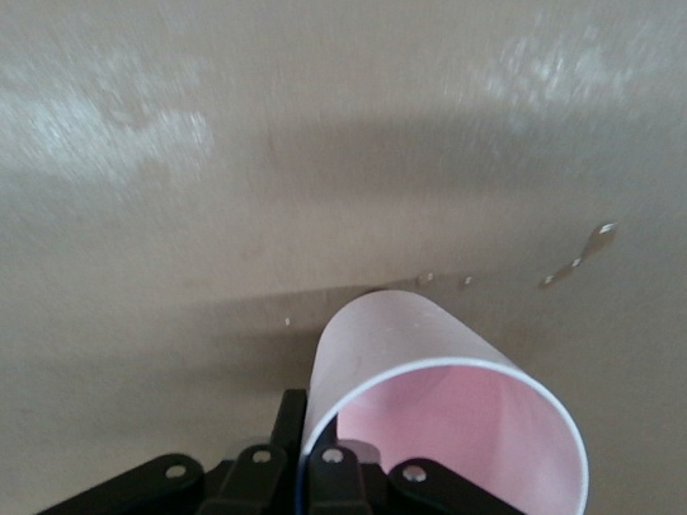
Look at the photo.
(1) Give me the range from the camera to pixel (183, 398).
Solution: about 0.210 metres
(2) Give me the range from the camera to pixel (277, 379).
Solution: about 0.212 metres
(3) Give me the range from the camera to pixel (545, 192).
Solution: about 0.203 metres
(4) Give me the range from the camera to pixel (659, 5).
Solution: about 0.189 metres
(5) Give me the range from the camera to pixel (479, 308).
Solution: about 0.213 metres
